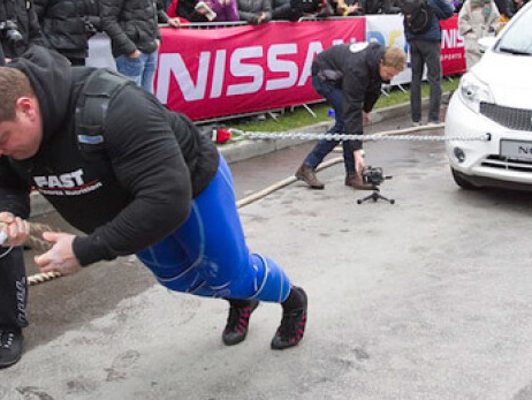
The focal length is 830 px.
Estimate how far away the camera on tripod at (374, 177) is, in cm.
668.8
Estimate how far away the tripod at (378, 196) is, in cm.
679.1
